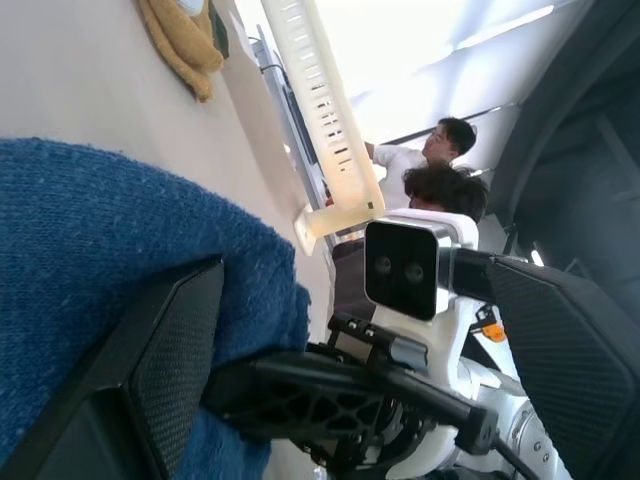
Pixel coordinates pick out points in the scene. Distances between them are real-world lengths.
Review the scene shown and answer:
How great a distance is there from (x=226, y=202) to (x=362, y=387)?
8.4cm

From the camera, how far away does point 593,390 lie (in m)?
0.06

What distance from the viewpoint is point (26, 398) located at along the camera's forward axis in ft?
0.23

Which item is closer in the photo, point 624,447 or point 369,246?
point 624,447

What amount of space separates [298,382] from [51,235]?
0.09 meters

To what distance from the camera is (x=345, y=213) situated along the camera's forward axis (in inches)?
20.78

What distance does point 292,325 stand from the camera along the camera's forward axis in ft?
0.45

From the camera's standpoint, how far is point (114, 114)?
18.4 cm

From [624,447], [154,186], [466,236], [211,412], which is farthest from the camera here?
[466,236]

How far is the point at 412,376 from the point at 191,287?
99 millimetres

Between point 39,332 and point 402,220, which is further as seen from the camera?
point 402,220

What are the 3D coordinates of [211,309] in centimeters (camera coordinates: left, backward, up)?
(2.6, -8.9, -1.6)

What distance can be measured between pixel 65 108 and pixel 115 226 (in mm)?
103

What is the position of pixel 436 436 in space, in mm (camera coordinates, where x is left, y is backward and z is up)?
(-46, -162, -83)

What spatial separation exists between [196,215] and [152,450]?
50 millimetres

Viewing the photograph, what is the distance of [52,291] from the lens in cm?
7.3

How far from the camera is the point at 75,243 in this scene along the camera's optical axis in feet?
0.24

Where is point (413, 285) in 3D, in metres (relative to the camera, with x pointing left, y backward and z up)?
(-0.037, -0.168, -0.020)

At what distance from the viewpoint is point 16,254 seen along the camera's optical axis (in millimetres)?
68

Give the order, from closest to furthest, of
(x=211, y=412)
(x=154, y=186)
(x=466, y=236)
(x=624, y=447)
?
1. (x=624, y=447)
2. (x=154, y=186)
3. (x=211, y=412)
4. (x=466, y=236)

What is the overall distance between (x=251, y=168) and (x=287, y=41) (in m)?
0.16

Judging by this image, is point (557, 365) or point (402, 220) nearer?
point (557, 365)

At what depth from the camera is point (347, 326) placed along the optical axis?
0.574ft
